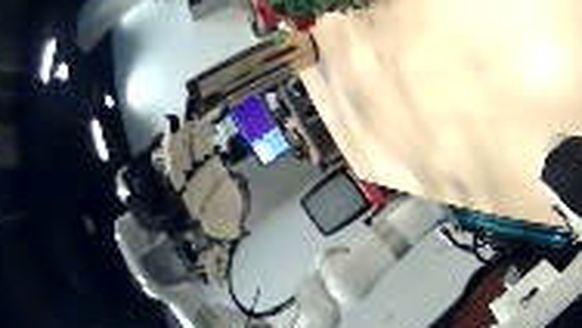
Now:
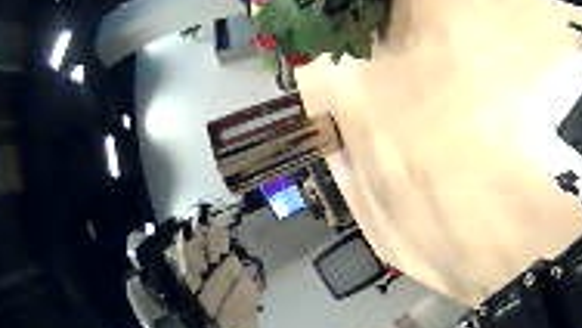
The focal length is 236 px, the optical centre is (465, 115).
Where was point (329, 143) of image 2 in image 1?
[303, 57]
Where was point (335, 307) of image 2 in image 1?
[323, 241]
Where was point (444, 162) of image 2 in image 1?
[409, 35]
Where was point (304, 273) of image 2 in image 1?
[292, 211]
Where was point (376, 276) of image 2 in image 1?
[360, 211]
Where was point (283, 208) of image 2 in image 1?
[267, 153]
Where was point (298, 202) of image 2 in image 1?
[282, 144]
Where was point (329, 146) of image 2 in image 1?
[303, 60]
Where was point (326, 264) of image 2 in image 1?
[313, 202]
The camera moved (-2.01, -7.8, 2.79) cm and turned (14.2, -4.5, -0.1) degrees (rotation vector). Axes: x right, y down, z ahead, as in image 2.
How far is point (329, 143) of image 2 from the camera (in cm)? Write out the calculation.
In image 1: (303, 57)
Lens distortion: too large to triangulate
Estimated depth ≈ 47.6 cm
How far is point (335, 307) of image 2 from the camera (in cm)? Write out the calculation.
In image 1: (323, 241)
Lens distortion: too large to triangulate
Estimated depth ≈ 147.0 cm
